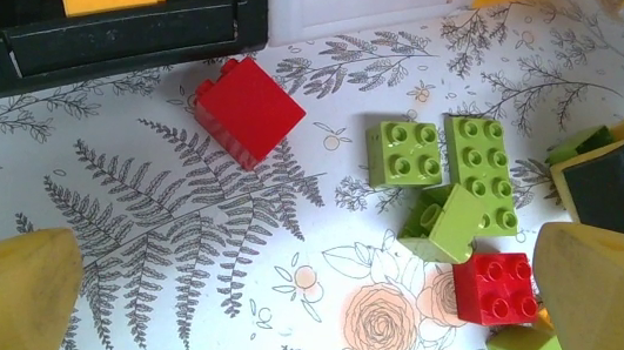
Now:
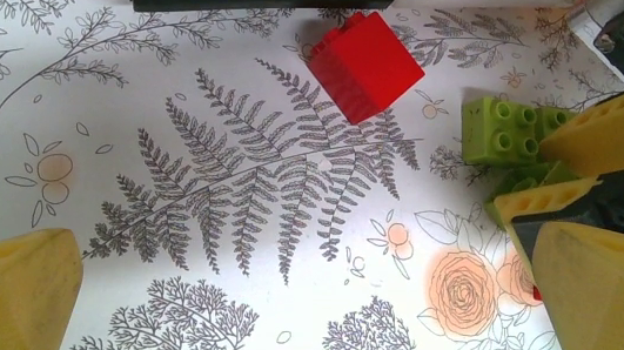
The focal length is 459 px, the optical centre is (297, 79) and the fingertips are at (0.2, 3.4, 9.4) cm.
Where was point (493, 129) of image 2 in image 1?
[390, 155]
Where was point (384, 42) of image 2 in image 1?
[258, 87]
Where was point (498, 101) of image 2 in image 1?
[394, 125]
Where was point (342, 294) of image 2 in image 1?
[249, 349]
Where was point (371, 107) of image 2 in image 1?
[254, 155]
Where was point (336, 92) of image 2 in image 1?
[227, 140]
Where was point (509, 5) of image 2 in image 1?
[403, 20]
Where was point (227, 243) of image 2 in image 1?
[120, 318]
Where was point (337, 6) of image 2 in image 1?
[208, 57]
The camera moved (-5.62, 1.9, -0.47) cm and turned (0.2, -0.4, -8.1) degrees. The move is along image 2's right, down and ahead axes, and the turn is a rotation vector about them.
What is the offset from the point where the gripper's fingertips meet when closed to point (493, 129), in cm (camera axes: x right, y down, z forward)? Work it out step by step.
Match in image 1: (390, 155)
Lens distortion: small
Corrected for the turn = (390, 155) rotated by (-0.2, 0.4, 8.1) degrees = (382, 169)
Shift in x = 382 - 493 = -111 px
Pixels from centre = 382 - 297 = 85 px
Depth = (focal length × move right - pixels from centre × move ahead) / shift = (459 × (-5.62) - 85 × (-0.47)) / (-111) = (-2579.58 - (-39.95)) / (-111) = -2539.63 / (-111) = 22.9 cm
Right of the camera = (x - centre x) × depth / focal length = (493 - 297) × 22.9 / 459 = 9.8 cm
Down from the camera = (y - centre y) × depth / focal length = (129 - 79) × 22.9 / 459 = 2.5 cm
Offset = (right, down, depth) - fingertips = (9.8, 2.5, 22.9) - (0.2, 3.4, 9.4) = (9.6, -0.9, 13.5) cm
Between the fingers? no
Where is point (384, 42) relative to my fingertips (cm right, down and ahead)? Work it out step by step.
Match in image 1: (258, 87)
Lens distortion: small
Corrected for the turn = (258, 87) rotated by (-0.2, 0.4, 8.1) degrees = (260, 83)
Shift in x = 260 - 384 = -124 px
Pixels from centre = 260 - 297 = -37 px
Depth = (focal length × move right - pixels from centre × move ahead) / shift = (459 × (-5.62) - (-37) × (-0.47)) / (-124) = (-2579.58 - 17.39) / (-124) = -2596.97 / (-124) = 20.9 cm
Right of the camera = (x - centre x) × depth / focal length = (384 - 297) × 20.9 / 459 = 4.0 cm
Down from the camera = (y - centre y) × depth / focal length = (42 - 79) × 20.9 / 459 = -1.7 cm
Offset = (right, down, depth) - fingertips = (4.0, -1.7, 20.9) - (0.2, 3.4, 9.4) = (3.8, -5.1, 11.5) cm
Between the fingers? no
